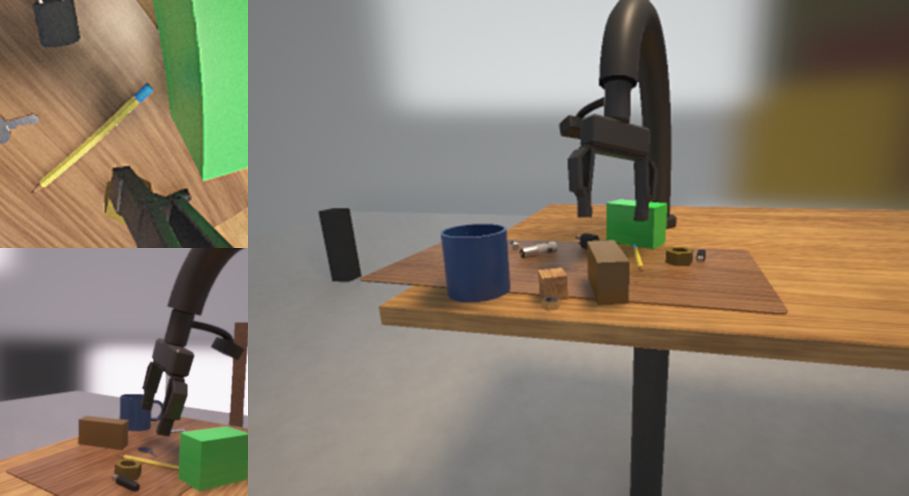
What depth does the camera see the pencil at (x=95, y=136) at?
9.0 inches
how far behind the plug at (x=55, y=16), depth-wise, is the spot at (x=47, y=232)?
5.2 inches
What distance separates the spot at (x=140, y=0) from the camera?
7.5 inches
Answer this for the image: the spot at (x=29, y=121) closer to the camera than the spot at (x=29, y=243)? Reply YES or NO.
YES
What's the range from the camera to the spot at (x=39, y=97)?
8.3 inches
